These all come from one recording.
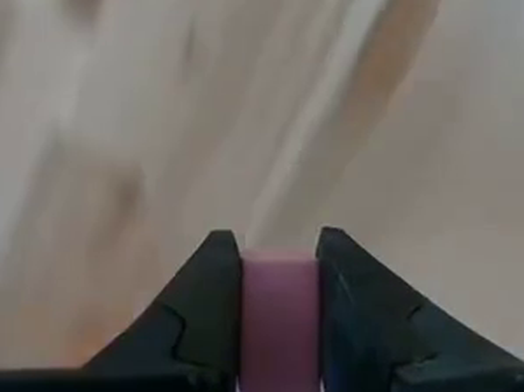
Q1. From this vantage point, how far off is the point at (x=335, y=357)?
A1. Estimated at 8.2 cm.

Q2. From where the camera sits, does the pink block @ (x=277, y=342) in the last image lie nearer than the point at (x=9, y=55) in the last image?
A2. Yep.

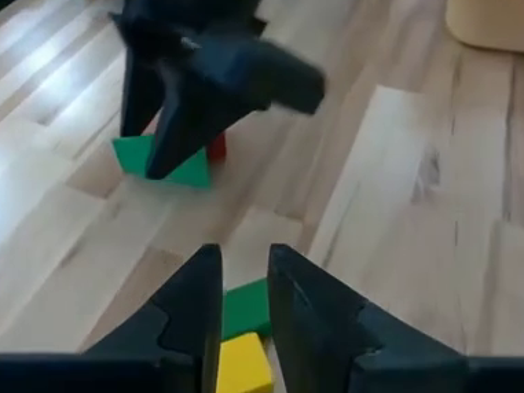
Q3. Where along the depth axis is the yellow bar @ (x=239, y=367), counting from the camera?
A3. About 20.1 cm.

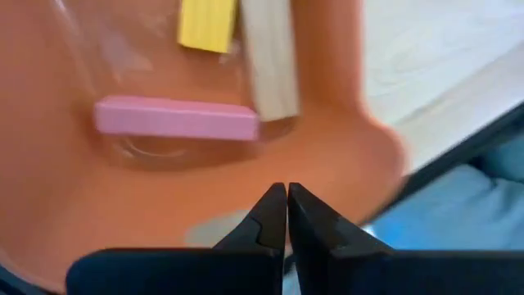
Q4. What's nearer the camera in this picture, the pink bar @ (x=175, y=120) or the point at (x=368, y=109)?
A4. It looks like the pink bar @ (x=175, y=120) is nearer.

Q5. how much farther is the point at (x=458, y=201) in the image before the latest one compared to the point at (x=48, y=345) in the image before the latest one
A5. My estimate is 5.8 cm.

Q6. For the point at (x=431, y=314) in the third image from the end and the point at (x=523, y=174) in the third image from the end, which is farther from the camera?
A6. Looks like the point at (x=523, y=174) in the third image from the end.

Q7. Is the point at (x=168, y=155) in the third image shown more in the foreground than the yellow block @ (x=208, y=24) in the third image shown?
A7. Nope.

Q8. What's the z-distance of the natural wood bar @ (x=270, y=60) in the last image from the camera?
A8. Approximately 15.8 cm.

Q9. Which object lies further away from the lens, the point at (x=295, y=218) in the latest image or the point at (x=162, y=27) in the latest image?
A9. The point at (x=162, y=27) in the latest image is farther.

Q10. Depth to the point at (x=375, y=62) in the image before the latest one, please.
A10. It's 37.1 cm away.

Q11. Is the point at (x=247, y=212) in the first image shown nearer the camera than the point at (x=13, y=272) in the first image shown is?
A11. Yep.

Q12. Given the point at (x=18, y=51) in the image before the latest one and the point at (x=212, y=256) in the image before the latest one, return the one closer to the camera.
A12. The point at (x=212, y=256) in the image before the latest one is in front.

